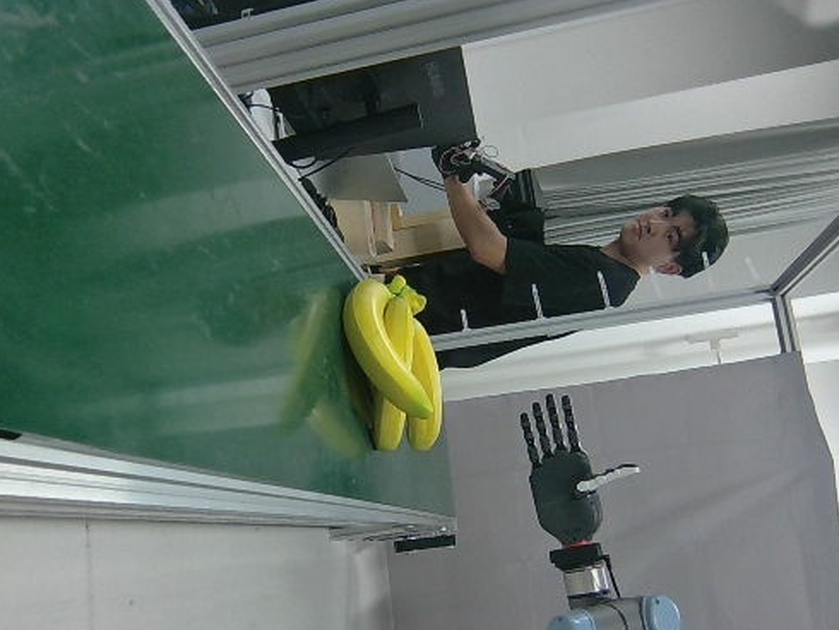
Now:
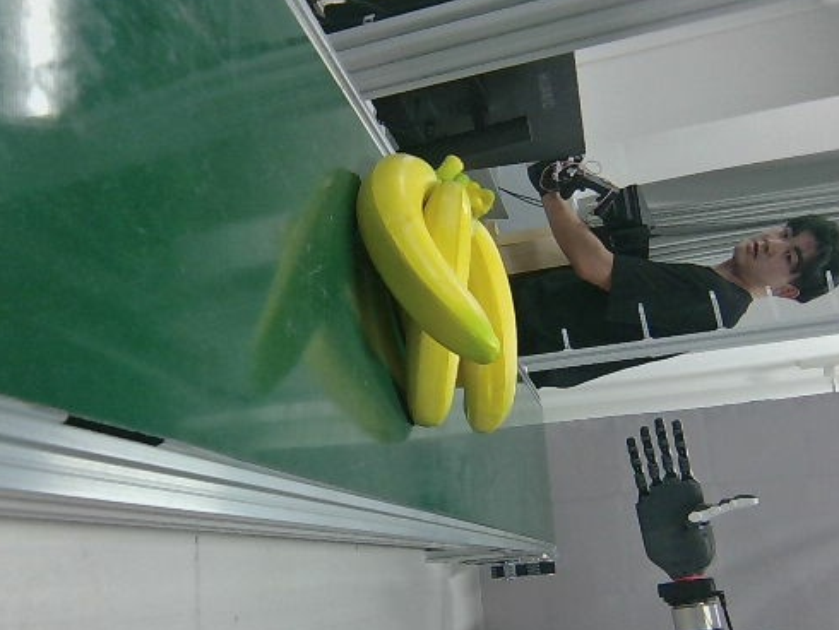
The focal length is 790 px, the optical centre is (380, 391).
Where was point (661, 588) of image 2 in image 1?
[553, 554]
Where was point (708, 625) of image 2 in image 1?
[595, 587]
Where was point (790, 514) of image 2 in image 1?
[672, 481]
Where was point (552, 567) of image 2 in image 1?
[452, 540]
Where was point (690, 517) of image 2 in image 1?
[579, 487]
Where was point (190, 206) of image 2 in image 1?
[46, 212]
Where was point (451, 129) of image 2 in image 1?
[344, 115]
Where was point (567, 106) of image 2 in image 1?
[457, 94]
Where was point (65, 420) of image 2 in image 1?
out of view
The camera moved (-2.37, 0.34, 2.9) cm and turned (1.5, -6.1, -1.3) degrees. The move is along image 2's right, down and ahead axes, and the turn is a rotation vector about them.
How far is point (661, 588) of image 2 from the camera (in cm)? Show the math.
Same point in image 1: (553, 554)
Lens distortion: small
With the camera's turn undone = (553, 554) rotated by (-1.5, 6.1, 1.3) degrees = (641, 586)
Shift in x = 641 − 661 = -20 px
Pixels from centre = 641 − 380 = 261 px
Depth = (focal length × move right − pixels from centre × move ahead) ÷ shift = (790 × (-2.37) − 261 × 2.9) ÷ (-20) = (-1872.3 − 756.9) ÷ (-20) = -2629.2 ÷ (-20) = 131.5 cm
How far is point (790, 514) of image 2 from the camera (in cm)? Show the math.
Same point in image 1: (672, 481)
Lens distortion: small
With the camera's turn undone = (672, 481) rotated by (-1.5, 6.1, 1.3) degrees = (771, 515)
Shift in x = 771 − 790 = -19 px
Pixels from centre = 771 − 380 = 391 px
Depth = (focal length × move right − pixels from centre × move ahead) ÷ shift = (790 × (-2.37) − 391 × 2.9) ÷ (-19) = (-1872.3 − 1133.9) ÷ (-19) = -3006.2 ÷ (-19) = 158.2 cm
